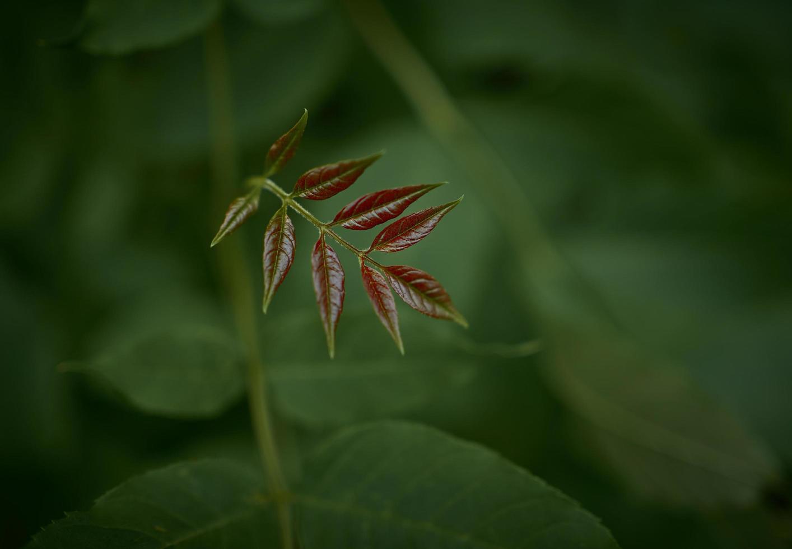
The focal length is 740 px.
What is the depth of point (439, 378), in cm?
26.2
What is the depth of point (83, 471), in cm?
31.6
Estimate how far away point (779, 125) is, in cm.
39.1
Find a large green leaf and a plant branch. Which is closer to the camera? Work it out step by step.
Large green leaf: at (431, 496), depth ≈ 22.2 cm
Plant branch: at (312, 219), depth ≈ 18.8 cm
Compare the depths: 18.8 < 22.2
Answer: plant branch
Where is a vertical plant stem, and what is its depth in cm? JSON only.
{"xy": [241, 271], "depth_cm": 30.3}
